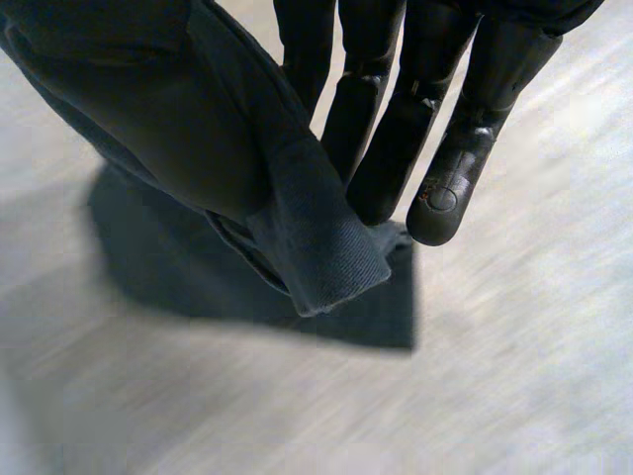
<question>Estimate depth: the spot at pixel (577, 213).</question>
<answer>58.9 cm.</answer>
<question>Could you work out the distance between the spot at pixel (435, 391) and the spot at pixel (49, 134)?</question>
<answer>71.8 cm.</answer>
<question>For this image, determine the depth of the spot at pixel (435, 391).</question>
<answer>52.9 cm.</answer>
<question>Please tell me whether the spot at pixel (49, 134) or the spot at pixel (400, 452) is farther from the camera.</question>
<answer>The spot at pixel (49, 134).</answer>
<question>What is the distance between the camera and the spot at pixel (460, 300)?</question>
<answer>55.9 cm.</answer>
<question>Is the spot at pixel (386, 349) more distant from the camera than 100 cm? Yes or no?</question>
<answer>No.</answer>
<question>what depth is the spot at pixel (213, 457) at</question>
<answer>51.3 cm.</answer>
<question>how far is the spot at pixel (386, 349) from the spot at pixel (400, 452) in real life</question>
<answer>13.2 cm.</answer>
